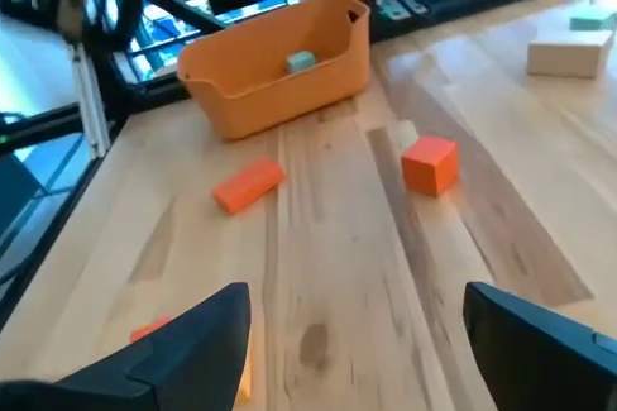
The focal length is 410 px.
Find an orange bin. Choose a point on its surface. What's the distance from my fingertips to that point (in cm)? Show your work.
Where the fingertips would meet: at (362, 298), depth ≈ 10.9 cm
Orange bin: at (240, 106), depth ≈ 41.3 cm
Ahead = object depth - fingertip depth = 41.3 - 10.9 = 30.4 cm
Right of the fingertips ≈ -9.2 cm
Down from the fingertips ≈ -14.1 cm
Total distance = √(ahead² + right² + down²) = √(30.4² + (-9.2)² + (-14.1)²) = 34.8 cm
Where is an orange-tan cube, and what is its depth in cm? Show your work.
Position in the image: (431, 156)
Opposite edges: (429, 137), (429, 195)
Size in the image = 195 - 137 = 58 px
True size ≈ 4.3 cm
Distance = focal length · true size / size in the image = 410 · 4.3 / 58 = 30.4 cm
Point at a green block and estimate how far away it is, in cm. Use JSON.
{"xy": [591, 18], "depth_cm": 38.1}
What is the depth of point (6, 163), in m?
2.296
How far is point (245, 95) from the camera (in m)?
0.407
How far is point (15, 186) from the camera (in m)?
2.326
